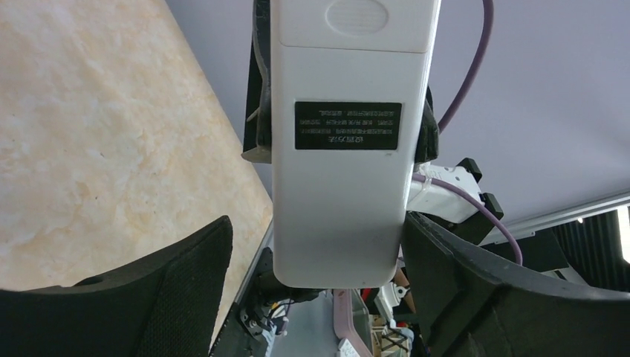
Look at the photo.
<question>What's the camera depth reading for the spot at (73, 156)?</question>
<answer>About 14.3 inches.</answer>
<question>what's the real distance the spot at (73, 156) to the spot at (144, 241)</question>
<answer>About 5.1 inches.</answer>
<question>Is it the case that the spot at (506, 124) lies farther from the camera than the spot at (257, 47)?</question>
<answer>Yes.</answer>
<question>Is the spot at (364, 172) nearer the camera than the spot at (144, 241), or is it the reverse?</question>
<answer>The spot at (364, 172).</answer>
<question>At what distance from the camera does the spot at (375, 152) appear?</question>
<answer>About 4.6 inches.</answer>
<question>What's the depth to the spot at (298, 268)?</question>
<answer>About 5.4 inches.</answer>
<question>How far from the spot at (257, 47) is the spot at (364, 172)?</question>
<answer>About 3.8 inches.</answer>
